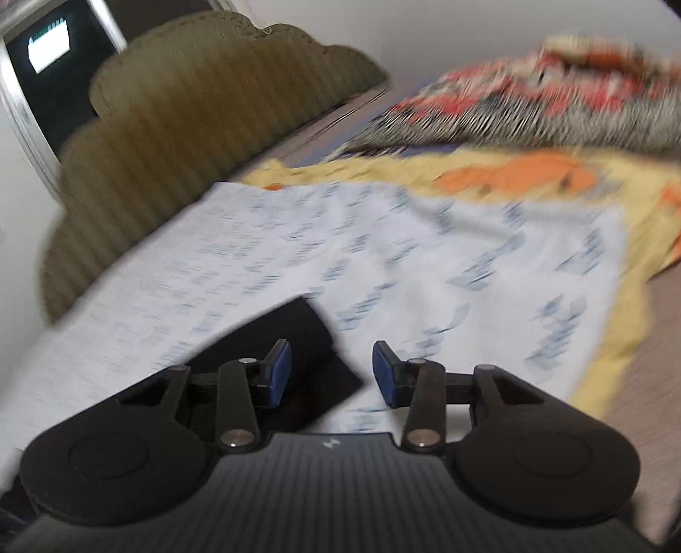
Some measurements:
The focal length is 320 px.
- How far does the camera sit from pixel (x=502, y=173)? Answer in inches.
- 11.4 inches
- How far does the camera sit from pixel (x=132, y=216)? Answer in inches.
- 41.7 inches
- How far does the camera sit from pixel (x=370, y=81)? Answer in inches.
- 65.2 inches
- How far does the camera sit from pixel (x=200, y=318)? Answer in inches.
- 13.2 inches
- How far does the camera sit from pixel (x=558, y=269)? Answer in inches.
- 6.7 inches
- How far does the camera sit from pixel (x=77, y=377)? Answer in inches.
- 15.5 inches
